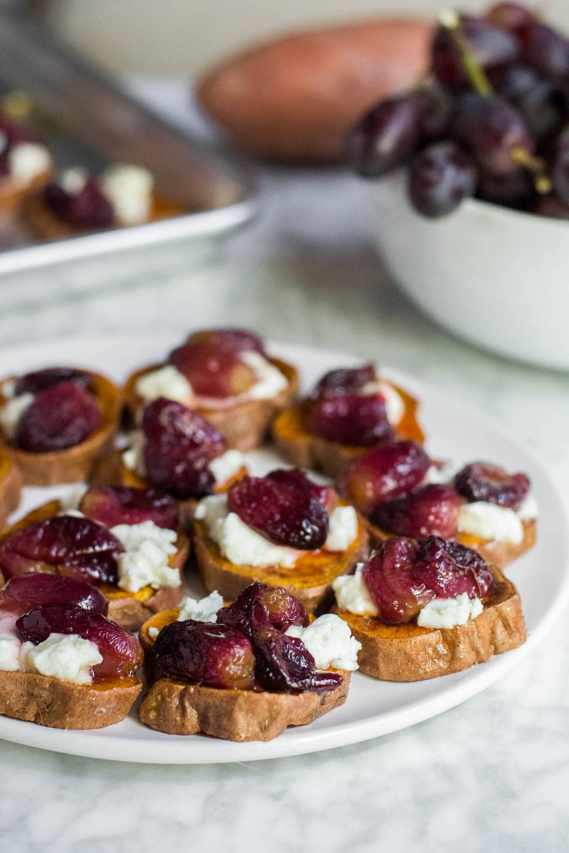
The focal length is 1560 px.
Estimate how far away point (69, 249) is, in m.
0.47
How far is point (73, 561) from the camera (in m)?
0.35
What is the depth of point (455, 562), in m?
0.34
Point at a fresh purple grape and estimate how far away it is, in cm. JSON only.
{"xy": [479, 46], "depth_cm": 44.8}
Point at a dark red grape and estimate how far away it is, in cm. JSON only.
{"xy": [89, 630], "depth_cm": 32.2}
